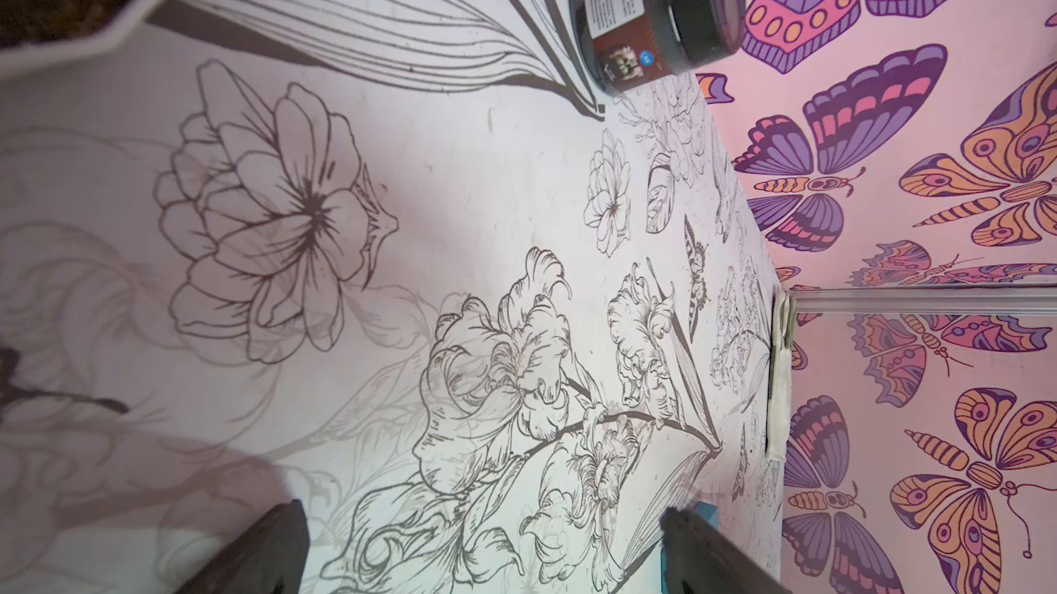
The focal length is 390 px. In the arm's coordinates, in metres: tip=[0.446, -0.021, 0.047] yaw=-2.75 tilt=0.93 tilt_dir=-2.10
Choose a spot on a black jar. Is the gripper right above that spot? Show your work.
Black jar: at (665, 13)
Where the gripper would land: (407, 489)
Offset right in the picture ≈ 0.097 m
Offset up in the picture ≈ 0.169 m
Picture right, in the arm's axes = (cos(yaw), sin(yaw)) = (cos(-2.75), sin(-2.75)) = (-0.924, -0.382)
Picture up, in the arm's axes = (-sin(yaw), cos(yaw)) = (0.382, -0.924)
Move = offset right * picture right + offset up * picture up = 0.097 * (-0.924, -0.382) + 0.169 * (0.382, -0.924) = (-0.025, -0.193) m
Target = tip + move = (0.446, -0.021) + (-0.025, -0.193) = (0.421, -0.214) m
Distance to move = sqrt((-0.025)^2 + (-0.193)^2) = 0.195 m
Lined up (within 0.02 m)? 0.195 >= 0.02, so no
